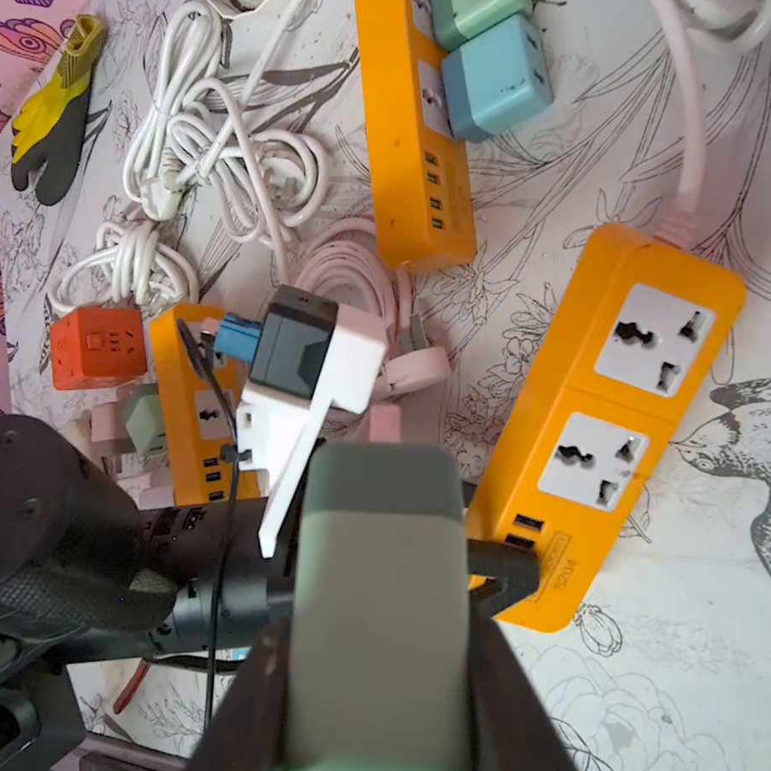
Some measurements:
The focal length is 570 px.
Please compute the straight-line distance between the orange power strip at (647,312) and the blue plug at (494,75). -> About 136 millimeters, straight-line.
Need the orange power strip at (647,312)'s length. -> Estimated 121 millimeters.
Estimate the distance from the camera to the blue plug at (494,75). -> 277 millimeters, roughly.
Width across the orange power strip at (647,312), please. -> Probably around 57 millimeters.
